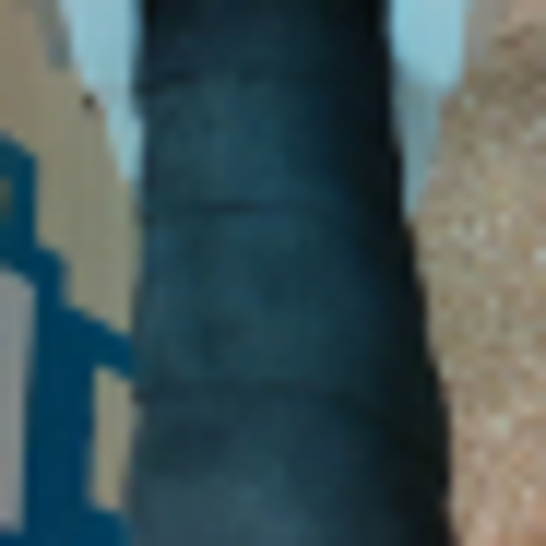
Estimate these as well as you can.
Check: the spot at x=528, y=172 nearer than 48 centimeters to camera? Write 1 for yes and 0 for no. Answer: 1
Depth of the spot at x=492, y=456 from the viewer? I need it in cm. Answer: roughly 25.6 centimeters
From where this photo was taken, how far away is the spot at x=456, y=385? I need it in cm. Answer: roughly 26.4 centimeters
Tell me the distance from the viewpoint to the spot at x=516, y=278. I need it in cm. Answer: roughly 26.7 centimeters
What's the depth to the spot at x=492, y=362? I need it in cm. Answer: roughly 26.3 centimeters
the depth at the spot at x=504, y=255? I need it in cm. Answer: roughly 27.0 centimeters
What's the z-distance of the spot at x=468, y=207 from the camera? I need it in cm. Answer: roughly 27.7 centimeters
